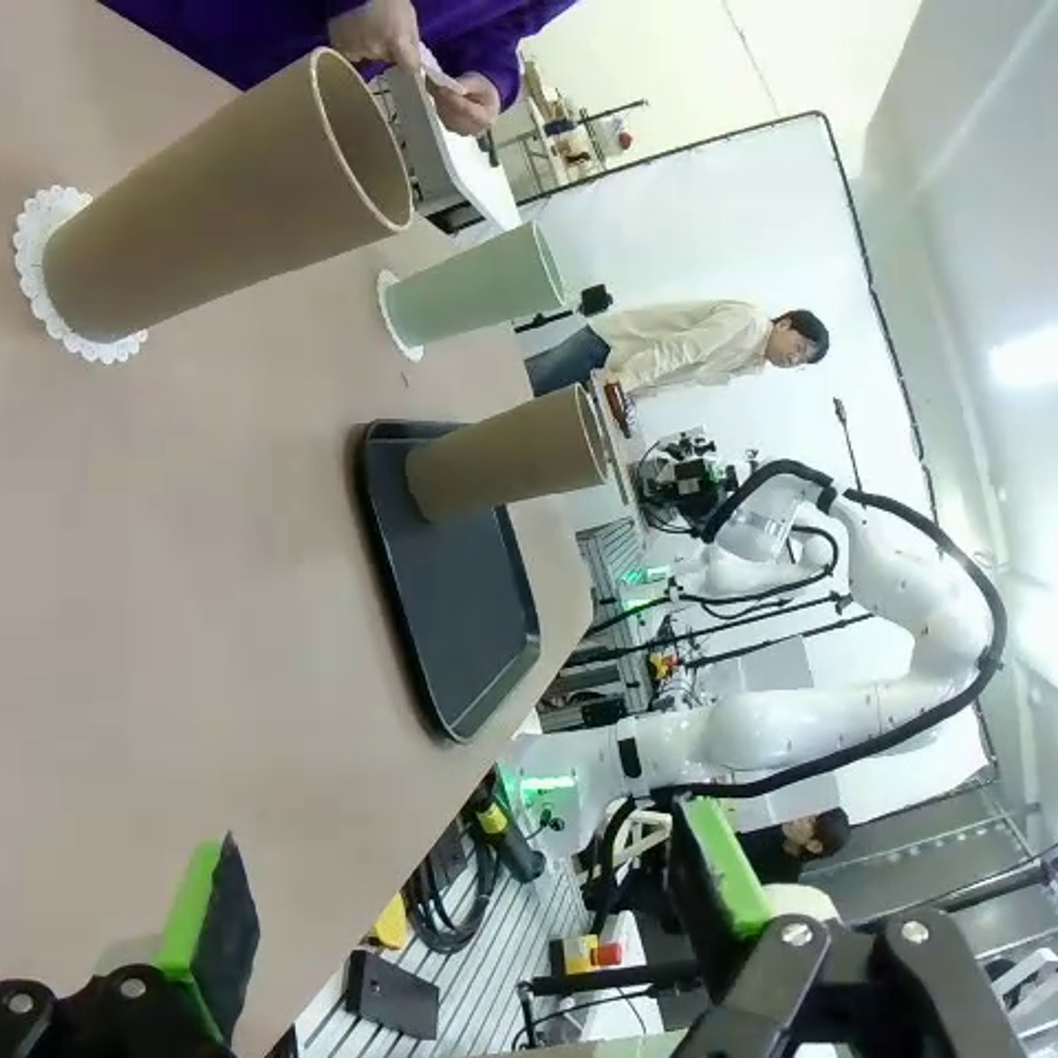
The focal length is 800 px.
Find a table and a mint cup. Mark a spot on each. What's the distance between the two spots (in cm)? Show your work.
Table: at (40, 616), depth ≈ 27.6 cm
Mint cup: at (481, 285), depth ≈ 70.1 cm
Difference across the image ≈ 31.7 cm
Depth difference = 70.1 - 27.6 = 42.5 cm
Straight-line distance = √(difference across the image² + depth difference²) = √(31.7² + 42.5²) = 53.0 cm
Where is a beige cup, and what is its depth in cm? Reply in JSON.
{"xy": [217, 201], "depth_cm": 27.7}
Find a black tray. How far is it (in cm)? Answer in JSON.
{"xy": [461, 598], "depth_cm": 72.4}
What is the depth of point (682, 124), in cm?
374.5
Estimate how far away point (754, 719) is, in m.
0.977
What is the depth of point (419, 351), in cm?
80.4
